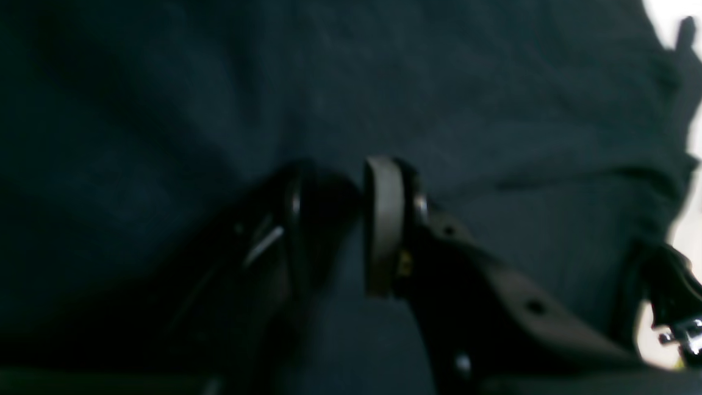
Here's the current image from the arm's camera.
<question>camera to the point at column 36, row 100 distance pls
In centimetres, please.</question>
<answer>approx. 7.6 cm</answer>
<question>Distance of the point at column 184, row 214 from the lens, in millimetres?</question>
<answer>approx. 93 mm</answer>
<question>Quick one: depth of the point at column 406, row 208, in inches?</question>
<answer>approx. 3.7 in</answer>
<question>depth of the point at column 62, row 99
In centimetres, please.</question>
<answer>approx. 7.9 cm</answer>
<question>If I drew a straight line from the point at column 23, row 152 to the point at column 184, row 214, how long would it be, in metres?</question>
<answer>approx. 0.038 m</answer>
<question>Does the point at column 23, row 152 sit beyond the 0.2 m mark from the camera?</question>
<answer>no</answer>
